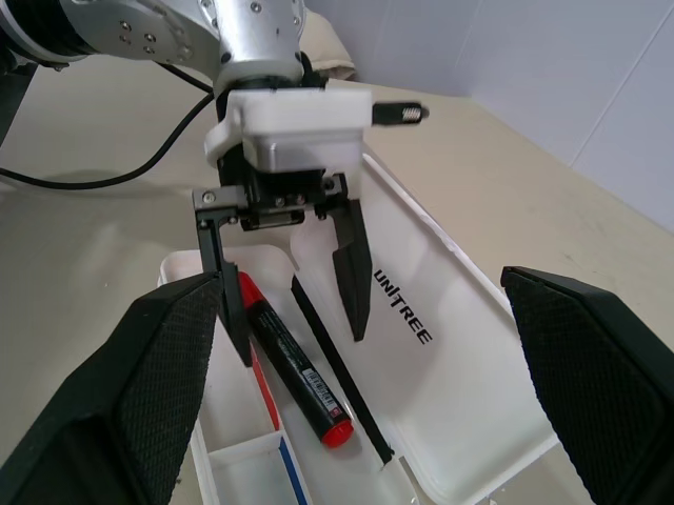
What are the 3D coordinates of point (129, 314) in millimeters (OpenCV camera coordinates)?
(-35, 11, 72)

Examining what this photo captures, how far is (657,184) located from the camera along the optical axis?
55.1 cm

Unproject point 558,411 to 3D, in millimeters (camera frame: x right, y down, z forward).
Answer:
(42, 30, 77)

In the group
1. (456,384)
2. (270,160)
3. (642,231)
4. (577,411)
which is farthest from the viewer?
(642,231)

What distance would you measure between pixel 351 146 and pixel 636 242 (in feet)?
1.69

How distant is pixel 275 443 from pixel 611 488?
166 mm

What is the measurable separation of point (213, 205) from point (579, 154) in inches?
25.14

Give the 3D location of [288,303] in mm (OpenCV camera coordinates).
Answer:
(-29, 37, 286)

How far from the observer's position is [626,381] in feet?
0.20

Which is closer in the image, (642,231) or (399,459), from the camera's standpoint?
(399,459)

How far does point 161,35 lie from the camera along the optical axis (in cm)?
21.1

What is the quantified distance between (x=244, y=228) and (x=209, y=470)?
0.12 m

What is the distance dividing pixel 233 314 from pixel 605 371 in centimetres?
15.8

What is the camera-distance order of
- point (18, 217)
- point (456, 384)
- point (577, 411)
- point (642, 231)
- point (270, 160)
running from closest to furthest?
point (577, 411)
point (270, 160)
point (456, 384)
point (18, 217)
point (642, 231)

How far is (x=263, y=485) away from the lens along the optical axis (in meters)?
0.19

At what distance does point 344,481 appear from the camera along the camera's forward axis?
19.8 centimetres

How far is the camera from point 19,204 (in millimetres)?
299

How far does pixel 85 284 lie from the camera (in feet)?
0.86

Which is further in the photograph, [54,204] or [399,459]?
[54,204]

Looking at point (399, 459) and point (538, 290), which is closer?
point (538, 290)

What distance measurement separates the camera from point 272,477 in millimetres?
194

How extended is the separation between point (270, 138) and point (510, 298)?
91mm

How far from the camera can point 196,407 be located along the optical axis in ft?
0.27
